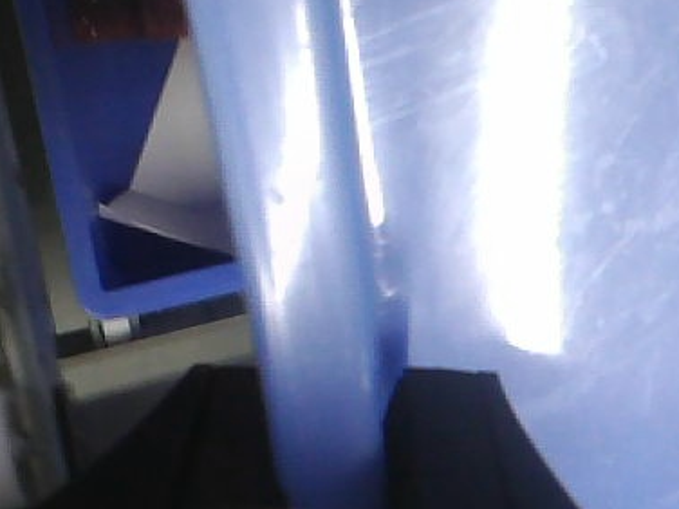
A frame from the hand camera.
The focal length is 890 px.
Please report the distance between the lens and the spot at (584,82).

5.3 in.

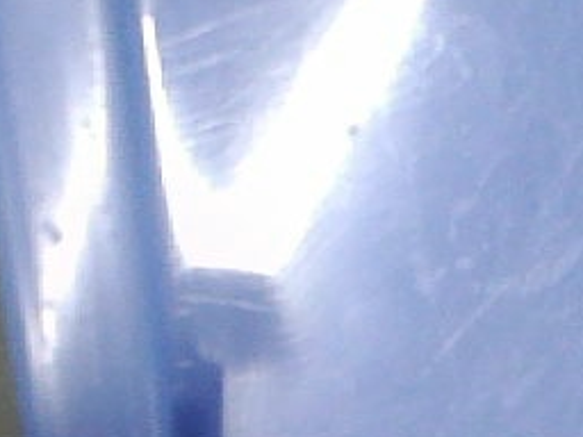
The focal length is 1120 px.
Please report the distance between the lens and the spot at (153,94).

5.5 in.

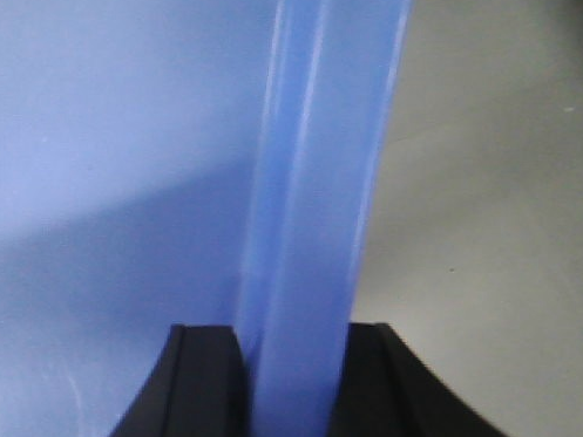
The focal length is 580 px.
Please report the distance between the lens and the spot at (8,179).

6.1 in.

